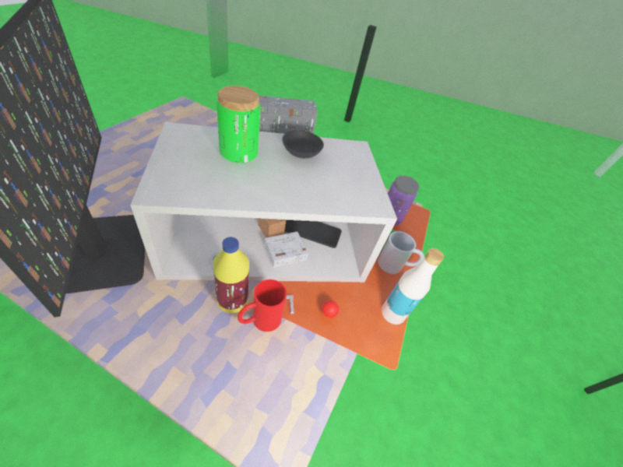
The estimated depth of the phone at <315, 231> from the camera is 87.6 cm.
The distance from the camera to the mug at <396, 257> is 80.3 cm.
The photo places the monitor at <54, 170> at a depth of 52.4 cm.
The box at <285, 249> sits 79.2 cm from the camera.
Given the spot at pixel <36, 1> and the spot at pixel <56, 357>, the farther one from the lens is the spot at pixel <56, 357>.
The distance between the lens and the spot at pixel <274, 303> is 71.4 cm.
The photo places the spot at pixel <469, 445> at a depth of 121.8 cm.
The camera sees the spot at pixel <118, 199> at a depth of 87.1 cm.
